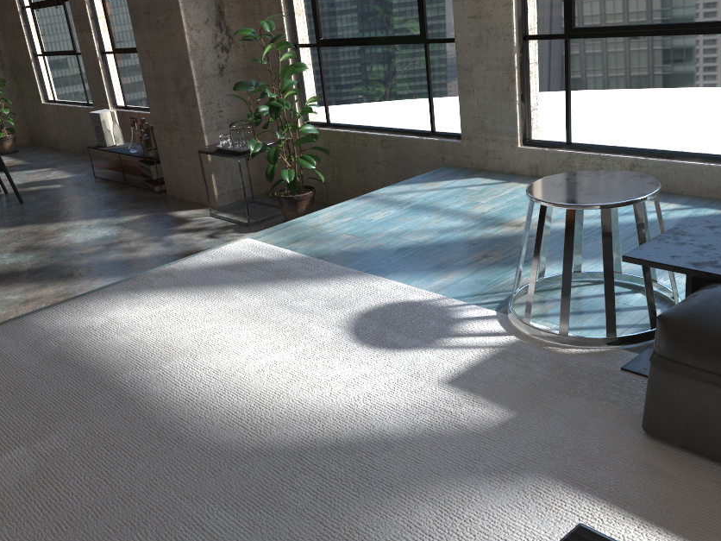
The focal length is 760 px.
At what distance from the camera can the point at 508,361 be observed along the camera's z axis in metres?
2.57

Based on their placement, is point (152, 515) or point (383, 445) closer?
point (152, 515)

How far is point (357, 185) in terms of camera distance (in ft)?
19.8

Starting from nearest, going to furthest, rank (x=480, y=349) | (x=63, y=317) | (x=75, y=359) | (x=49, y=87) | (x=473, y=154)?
1. (x=480, y=349)
2. (x=75, y=359)
3. (x=63, y=317)
4. (x=473, y=154)
5. (x=49, y=87)

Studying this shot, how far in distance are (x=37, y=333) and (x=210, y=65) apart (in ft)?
12.1

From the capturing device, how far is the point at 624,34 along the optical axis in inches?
161

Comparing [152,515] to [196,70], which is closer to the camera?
[152,515]

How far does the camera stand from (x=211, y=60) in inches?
251

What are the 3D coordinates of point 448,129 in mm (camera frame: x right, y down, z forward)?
(596, -958, 5239)

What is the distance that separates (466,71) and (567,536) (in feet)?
13.0

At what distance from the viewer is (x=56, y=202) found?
7581 millimetres

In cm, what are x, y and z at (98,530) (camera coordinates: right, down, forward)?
(-68, 67, 196)

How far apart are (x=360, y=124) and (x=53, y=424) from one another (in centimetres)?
391

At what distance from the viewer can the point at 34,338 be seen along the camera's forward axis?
3209 mm

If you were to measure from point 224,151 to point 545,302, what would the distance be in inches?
146

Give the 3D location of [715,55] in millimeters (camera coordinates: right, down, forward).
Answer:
(1731, -1047, 3782)

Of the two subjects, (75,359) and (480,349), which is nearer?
(480,349)

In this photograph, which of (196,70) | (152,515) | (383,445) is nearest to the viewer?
(152,515)

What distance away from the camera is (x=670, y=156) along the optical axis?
4088mm

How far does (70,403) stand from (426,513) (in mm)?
1385

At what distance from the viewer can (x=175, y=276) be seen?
3733 millimetres

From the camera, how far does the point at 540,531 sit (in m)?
1.79

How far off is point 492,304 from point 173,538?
1.59 m
